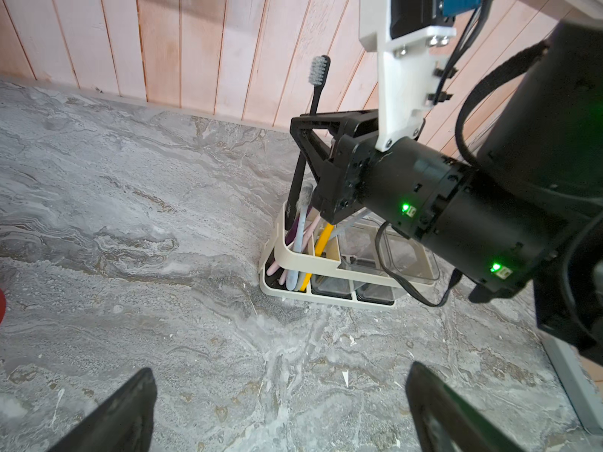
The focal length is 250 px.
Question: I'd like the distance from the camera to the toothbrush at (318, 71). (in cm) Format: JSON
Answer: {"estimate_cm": 20.3}

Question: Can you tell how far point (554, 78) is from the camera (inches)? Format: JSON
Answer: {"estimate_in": 4.3}

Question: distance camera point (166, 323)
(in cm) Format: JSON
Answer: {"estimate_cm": 29.8}

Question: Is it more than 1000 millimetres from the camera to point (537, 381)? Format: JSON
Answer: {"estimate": false}

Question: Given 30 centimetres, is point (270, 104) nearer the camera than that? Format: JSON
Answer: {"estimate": false}

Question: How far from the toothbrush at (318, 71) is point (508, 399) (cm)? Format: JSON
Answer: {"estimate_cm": 54.1}

